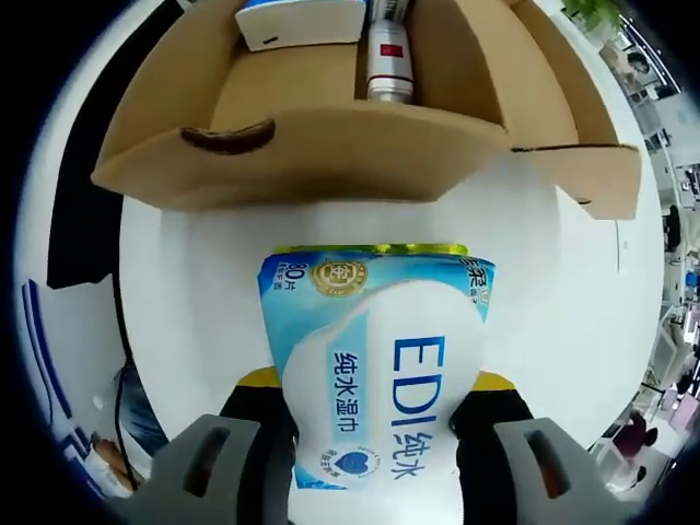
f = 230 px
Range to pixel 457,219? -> 13.9 cm
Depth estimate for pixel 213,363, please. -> 12.5 cm
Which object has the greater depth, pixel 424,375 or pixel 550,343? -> Pixel 550,343
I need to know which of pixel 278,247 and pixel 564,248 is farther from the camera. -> Pixel 564,248
